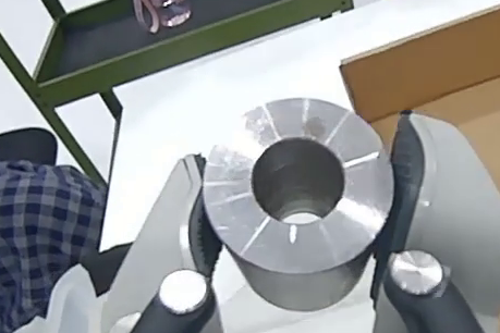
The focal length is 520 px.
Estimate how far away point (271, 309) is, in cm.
33.6
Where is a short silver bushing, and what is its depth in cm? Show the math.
Position in the image: (295, 249)
Opposite edges: (237, 264), (371, 126)
Span in pixels = √((371 − 237)² + (264 − 126)²) = 192 px
Actual span ≈ 4.0 cm
Distance = focal length × actual span ÷ span in pixels = 520 × 4.0 ÷ 192 = 10.8 cm
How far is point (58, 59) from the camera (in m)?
1.10
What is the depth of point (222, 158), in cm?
11.1
